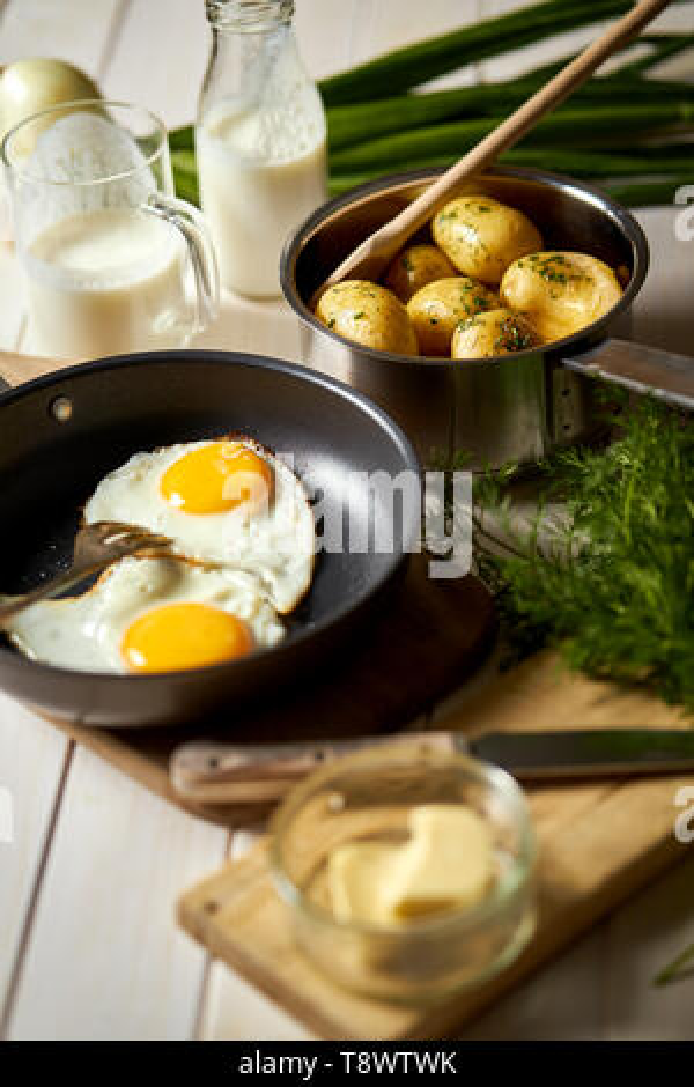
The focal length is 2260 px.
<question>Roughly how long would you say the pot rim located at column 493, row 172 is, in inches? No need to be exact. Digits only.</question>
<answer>7</answer>
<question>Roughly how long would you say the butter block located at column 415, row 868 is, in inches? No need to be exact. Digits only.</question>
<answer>2</answer>
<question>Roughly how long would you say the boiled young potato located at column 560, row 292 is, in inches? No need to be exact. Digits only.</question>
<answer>2</answer>
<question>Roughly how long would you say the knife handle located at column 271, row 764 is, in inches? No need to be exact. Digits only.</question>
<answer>4</answer>
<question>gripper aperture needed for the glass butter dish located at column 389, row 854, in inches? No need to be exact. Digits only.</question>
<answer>4</answer>
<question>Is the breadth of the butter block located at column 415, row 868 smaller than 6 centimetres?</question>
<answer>yes</answer>
